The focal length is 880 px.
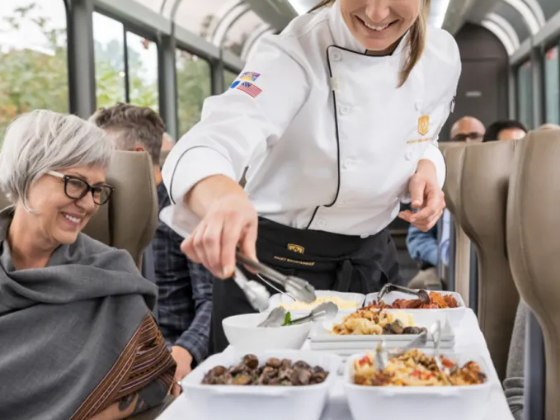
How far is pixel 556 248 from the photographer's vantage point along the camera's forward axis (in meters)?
1.50

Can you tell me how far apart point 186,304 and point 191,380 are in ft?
6.28

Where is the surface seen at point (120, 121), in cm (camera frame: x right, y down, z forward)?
(-64, -36, 358)

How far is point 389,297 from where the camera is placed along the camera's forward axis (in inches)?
87.4

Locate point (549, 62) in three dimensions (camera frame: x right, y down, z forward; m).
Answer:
(3.56, -1.95, 11.54)

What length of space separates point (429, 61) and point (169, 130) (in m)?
7.25

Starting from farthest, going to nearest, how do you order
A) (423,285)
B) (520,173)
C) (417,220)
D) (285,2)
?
(285,2), (423,285), (417,220), (520,173)

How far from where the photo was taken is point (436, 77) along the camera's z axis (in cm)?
235

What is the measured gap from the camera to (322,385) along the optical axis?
1330mm

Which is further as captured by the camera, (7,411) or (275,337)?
(7,411)

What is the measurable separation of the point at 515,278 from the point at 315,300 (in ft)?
1.56

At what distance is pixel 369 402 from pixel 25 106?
5042 millimetres

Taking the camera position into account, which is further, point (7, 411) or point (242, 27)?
point (242, 27)

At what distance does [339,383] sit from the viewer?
1506 mm

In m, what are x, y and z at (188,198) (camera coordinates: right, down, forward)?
(-0.16, -0.02, 1.56)

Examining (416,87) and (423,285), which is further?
(423,285)

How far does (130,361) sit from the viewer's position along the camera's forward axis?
7.63 feet

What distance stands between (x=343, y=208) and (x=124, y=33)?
19.4ft

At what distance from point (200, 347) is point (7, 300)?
0.77 meters

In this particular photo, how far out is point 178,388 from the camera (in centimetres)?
253

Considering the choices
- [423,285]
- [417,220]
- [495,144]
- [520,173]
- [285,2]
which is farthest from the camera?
[285,2]

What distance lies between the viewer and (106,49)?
289 inches

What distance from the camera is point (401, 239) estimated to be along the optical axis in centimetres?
824
